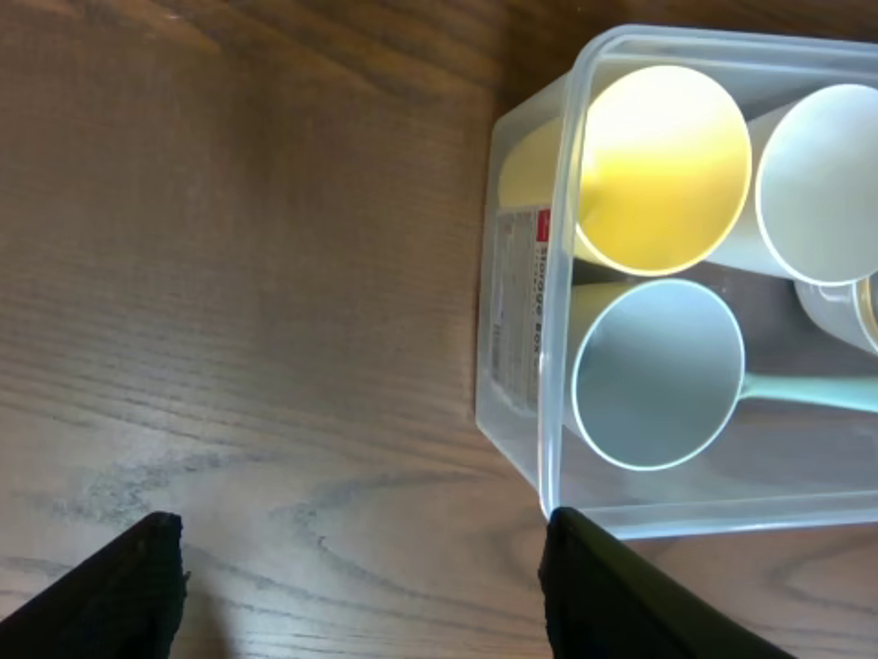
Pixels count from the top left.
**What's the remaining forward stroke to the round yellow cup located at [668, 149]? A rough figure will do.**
189 mm.

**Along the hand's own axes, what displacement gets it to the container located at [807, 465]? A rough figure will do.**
284 mm to the right, then 165 mm down, then 222 mm forward.

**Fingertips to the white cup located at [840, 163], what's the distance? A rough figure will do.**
265 mm.

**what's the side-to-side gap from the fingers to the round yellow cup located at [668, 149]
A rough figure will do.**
135 mm to the right.

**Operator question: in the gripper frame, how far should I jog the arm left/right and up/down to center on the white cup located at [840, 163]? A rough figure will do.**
198 mm to the right, then 28 mm up.

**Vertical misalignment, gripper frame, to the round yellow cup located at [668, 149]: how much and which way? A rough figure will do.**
31 mm up.

